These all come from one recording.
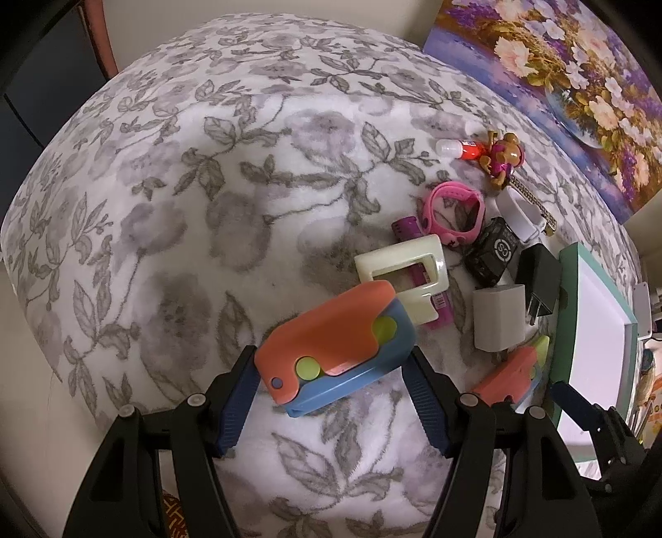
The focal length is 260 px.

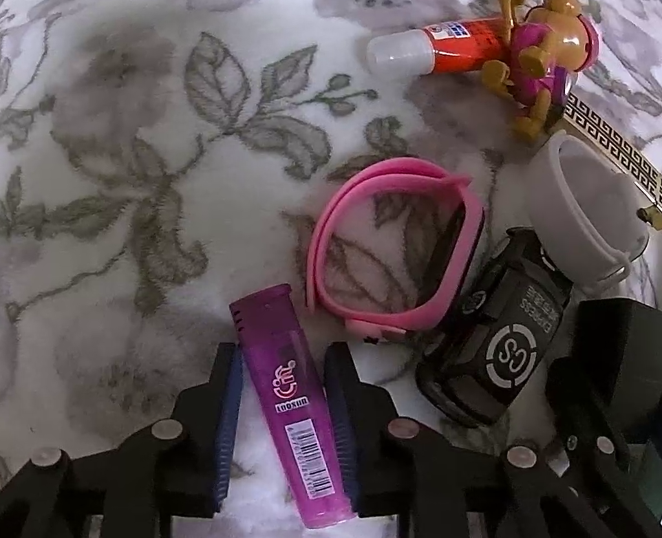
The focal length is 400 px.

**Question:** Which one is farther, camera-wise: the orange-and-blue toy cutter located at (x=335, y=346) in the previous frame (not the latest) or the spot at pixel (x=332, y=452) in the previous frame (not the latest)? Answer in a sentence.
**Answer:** The spot at pixel (x=332, y=452) in the previous frame (not the latest) is deeper.

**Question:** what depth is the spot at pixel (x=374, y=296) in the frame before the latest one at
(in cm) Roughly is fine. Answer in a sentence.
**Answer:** That's 11 cm.

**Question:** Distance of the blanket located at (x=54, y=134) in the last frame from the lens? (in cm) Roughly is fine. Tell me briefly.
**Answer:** 13 cm or so.

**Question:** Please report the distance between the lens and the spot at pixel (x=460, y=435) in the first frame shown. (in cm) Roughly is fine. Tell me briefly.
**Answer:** Somewhere near 6 cm.

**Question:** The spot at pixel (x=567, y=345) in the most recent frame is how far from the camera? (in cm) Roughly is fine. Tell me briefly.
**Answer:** 14 cm from the camera.

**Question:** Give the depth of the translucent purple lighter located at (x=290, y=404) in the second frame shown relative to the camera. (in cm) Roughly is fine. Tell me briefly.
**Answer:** About 11 cm.

